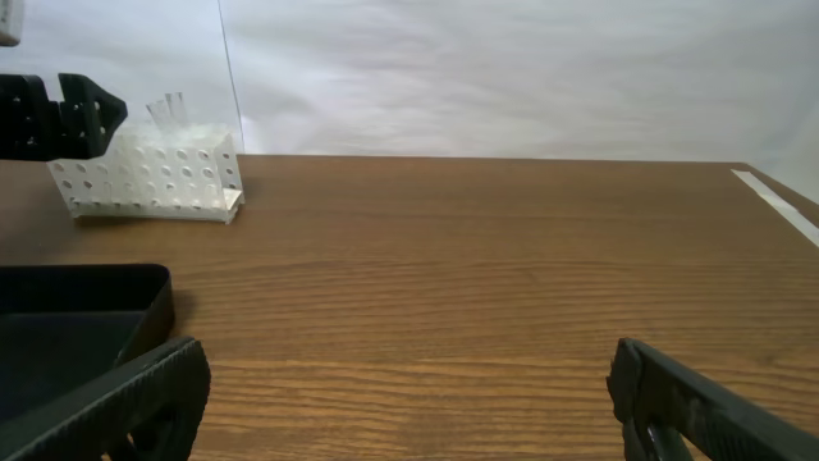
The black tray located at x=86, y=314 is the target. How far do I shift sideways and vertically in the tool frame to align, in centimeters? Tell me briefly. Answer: The gripper should go 26.5 cm left and 14.3 cm down.
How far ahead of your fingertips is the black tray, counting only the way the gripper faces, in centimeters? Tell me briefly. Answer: Estimated 18.8 cm.
